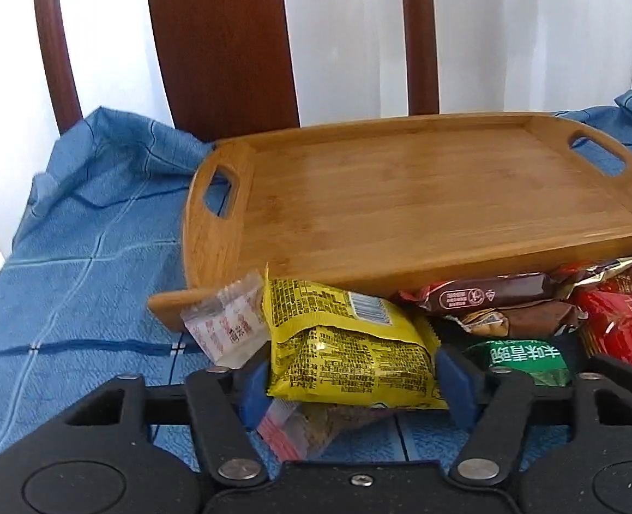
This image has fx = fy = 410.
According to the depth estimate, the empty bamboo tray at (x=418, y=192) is 29.4 centimetres from the camera.
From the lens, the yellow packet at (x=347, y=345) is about 14.7 centimetres away.
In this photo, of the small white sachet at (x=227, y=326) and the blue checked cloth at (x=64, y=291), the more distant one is the blue checked cloth.
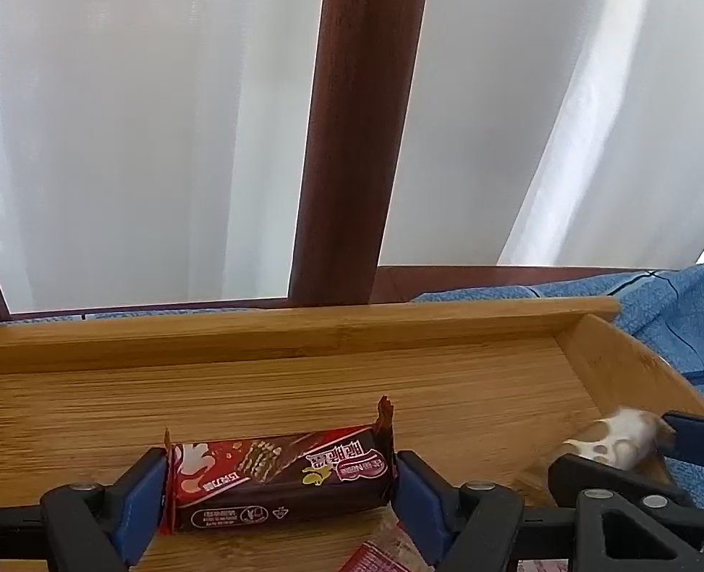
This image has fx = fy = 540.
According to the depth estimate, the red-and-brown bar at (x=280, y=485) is 13.5 centimetres from the camera.
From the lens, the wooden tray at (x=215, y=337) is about 19.4 centimetres away.
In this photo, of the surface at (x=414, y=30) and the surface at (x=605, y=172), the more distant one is the surface at (x=605, y=172).
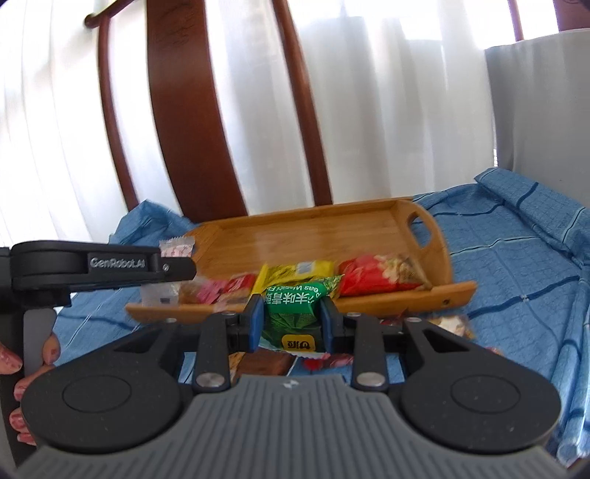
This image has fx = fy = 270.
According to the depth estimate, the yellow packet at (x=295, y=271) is 29.3 centimetres from the camera.
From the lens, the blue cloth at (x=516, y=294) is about 20.0 centimetres away.
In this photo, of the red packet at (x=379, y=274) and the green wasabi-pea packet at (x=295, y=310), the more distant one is the red packet.
